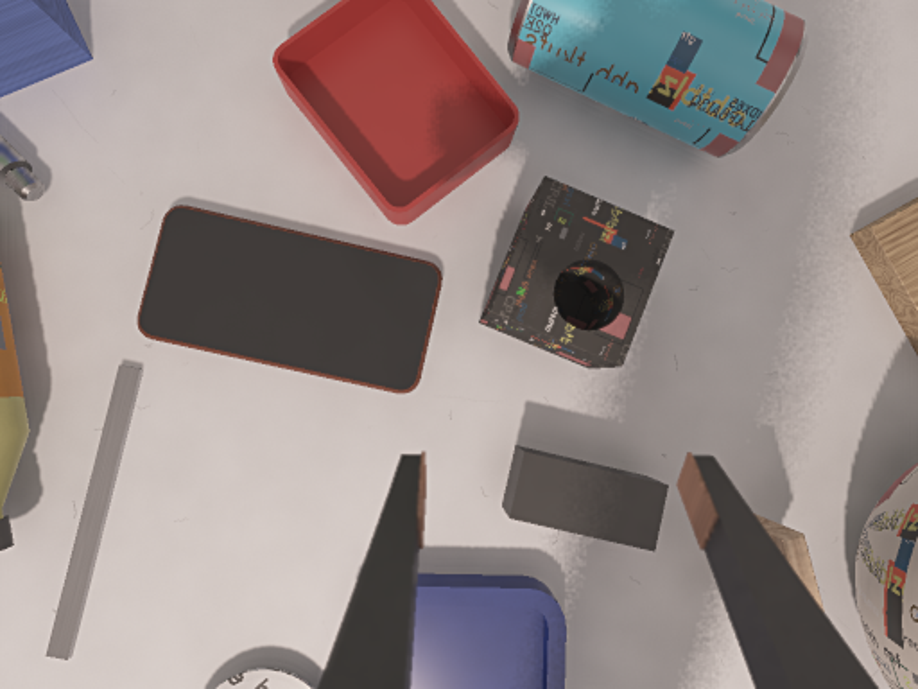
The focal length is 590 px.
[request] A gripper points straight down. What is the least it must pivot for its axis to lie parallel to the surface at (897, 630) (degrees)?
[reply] ~7 deg.
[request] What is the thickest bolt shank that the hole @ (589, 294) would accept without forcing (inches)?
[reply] ~1.2 inches.
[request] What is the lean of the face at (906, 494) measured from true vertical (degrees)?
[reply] ~17 deg.
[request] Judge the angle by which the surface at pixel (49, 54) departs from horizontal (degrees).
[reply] ~90 deg.
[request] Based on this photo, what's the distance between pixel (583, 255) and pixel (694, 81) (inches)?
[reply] ~3.6 inches.
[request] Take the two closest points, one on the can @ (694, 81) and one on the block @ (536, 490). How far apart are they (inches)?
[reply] ~6.3 inches.
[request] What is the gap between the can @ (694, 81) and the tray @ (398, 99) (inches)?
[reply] ~0.5 inches.
